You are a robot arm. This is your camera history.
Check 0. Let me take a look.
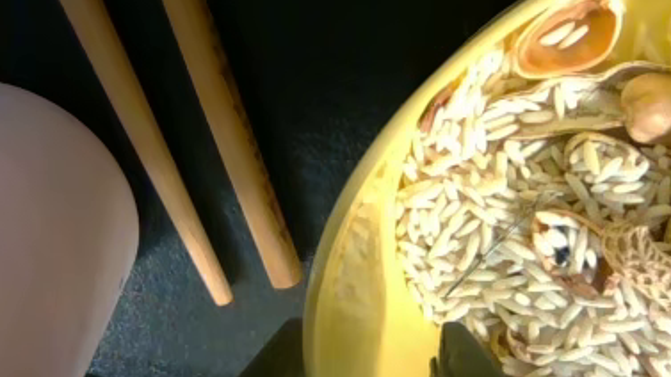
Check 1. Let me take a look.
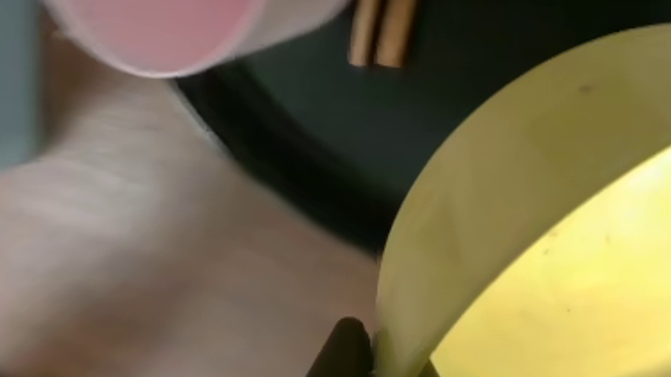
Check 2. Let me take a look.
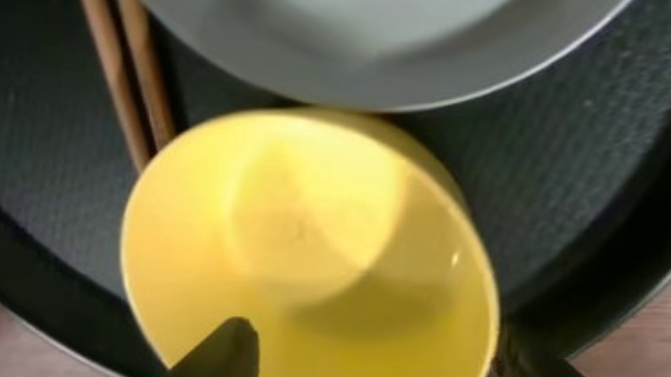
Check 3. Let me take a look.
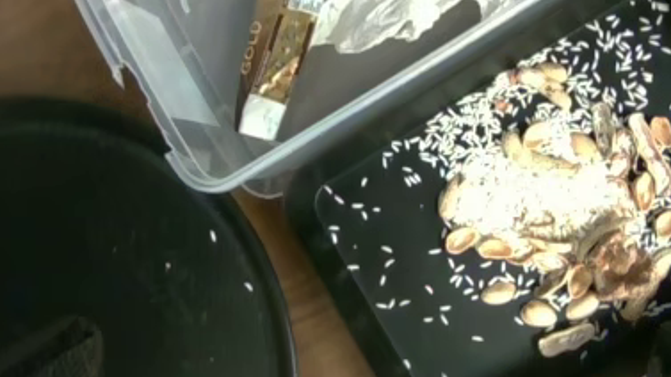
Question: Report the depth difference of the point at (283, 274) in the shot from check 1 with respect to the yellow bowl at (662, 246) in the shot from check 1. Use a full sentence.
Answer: How much farther the point at (283, 274) in the shot from check 1 is than the yellow bowl at (662, 246) in the shot from check 1 from the camera: 146 millimeters.

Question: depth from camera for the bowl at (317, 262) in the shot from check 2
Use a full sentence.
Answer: Looking through the camera, the bowl at (317, 262) in the shot from check 2 is about 225 millimeters away.

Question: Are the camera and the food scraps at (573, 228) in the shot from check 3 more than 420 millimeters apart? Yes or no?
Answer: no

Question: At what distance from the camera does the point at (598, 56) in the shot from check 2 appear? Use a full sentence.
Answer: In camera coordinates, the point at (598, 56) in the shot from check 2 has a depth of 166 millimeters.

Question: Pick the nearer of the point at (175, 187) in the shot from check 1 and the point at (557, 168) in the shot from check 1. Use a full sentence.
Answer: Between the point at (557, 168) in the shot from check 1 and the point at (175, 187) in the shot from check 1, the nearer to the camera turns out to be the point at (557, 168) in the shot from check 1.

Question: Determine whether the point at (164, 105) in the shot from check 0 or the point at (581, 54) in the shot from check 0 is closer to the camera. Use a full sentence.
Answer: Looking at the point at (164, 105) in the shot from check 0 and the point at (581, 54) in the shot from check 0, what sits nearer the lens is the point at (581, 54) in the shot from check 0.

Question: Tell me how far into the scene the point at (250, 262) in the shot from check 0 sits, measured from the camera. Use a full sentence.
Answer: Along the camera's viewing axis, the point at (250, 262) in the shot from check 0 is 134 millimeters out.

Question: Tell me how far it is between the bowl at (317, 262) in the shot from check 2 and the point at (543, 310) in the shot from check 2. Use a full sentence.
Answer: The 3D distance between the bowl at (317, 262) in the shot from check 2 and the point at (543, 310) in the shot from check 2 comes to 84 millimeters.

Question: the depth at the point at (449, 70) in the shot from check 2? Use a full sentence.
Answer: Measured from the camera, the point at (449, 70) in the shot from check 2 is 170 millimeters away.

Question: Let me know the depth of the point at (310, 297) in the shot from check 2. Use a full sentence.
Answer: The point at (310, 297) in the shot from check 2 sits 232 millimeters from the camera.

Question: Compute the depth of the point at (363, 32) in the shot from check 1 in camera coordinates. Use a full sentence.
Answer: The camera's distance to the point at (363, 32) in the shot from check 1 comes out to 219 millimeters.

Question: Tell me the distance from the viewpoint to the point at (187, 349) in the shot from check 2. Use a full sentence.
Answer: From where the picture was taken, the point at (187, 349) in the shot from check 2 is about 211 millimeters away.

